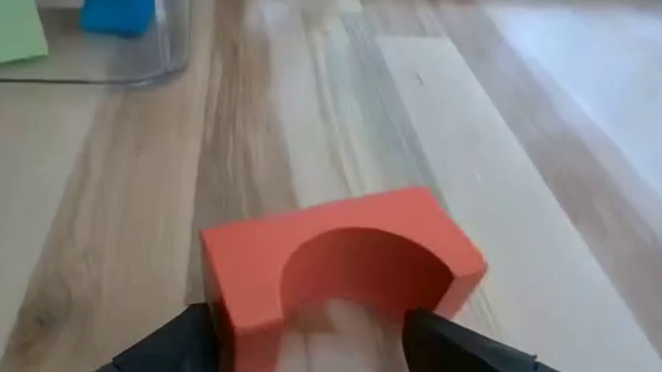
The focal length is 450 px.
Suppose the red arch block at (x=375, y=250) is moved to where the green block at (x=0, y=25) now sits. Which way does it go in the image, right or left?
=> left
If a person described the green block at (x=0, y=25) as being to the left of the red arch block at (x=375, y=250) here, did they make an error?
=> no
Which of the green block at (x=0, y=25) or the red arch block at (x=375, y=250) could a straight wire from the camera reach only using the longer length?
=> the green block
